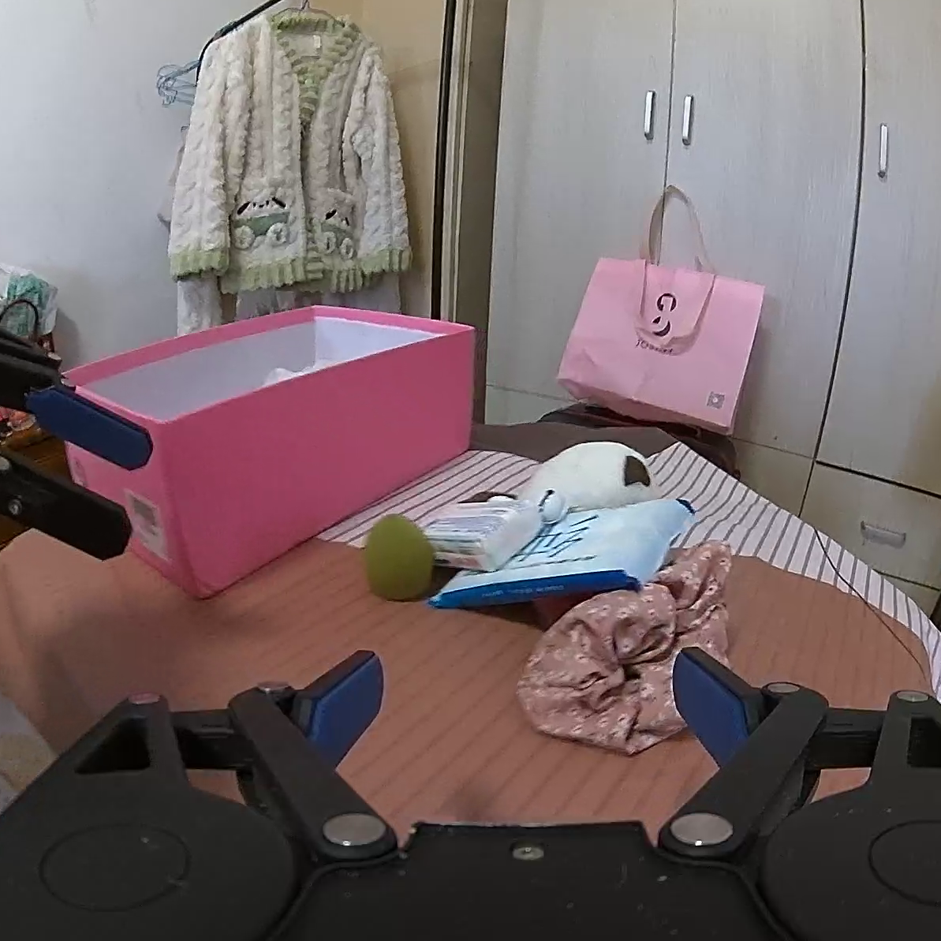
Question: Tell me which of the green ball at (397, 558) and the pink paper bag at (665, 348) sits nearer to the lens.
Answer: The green ball

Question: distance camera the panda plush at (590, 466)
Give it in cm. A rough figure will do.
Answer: 34 centimeters

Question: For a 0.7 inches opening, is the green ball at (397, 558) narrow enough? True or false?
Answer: False

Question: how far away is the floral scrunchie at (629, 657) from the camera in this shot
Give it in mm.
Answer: 252 millimeters

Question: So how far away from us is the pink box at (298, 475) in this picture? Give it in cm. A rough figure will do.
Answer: 34 centimeters

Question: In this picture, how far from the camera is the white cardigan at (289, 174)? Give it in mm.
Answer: 977 millimeters

